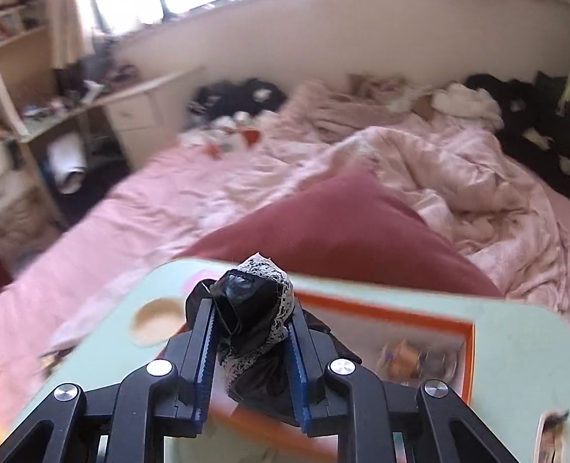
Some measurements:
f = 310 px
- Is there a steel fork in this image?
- no
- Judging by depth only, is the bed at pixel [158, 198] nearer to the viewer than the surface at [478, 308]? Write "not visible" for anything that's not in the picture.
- no
